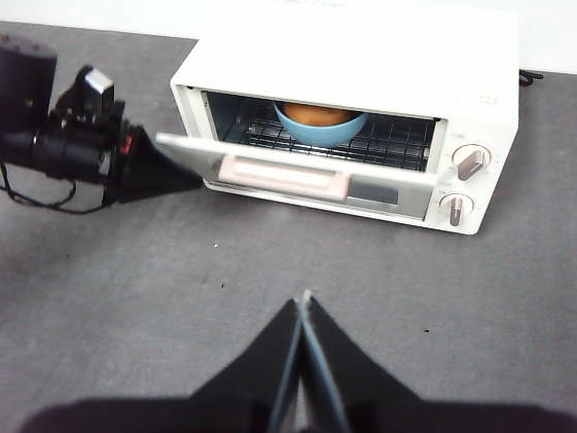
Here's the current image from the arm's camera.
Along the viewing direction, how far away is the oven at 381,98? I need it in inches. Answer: roughly 18.1 in
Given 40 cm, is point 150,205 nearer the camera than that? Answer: no
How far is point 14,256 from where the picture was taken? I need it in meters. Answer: roughly 0.616 m
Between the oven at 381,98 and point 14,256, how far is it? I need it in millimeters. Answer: roughly 502 mm
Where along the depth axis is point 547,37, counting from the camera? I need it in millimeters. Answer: roughly 746 mm
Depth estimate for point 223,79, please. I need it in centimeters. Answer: roughly 49.6 cm
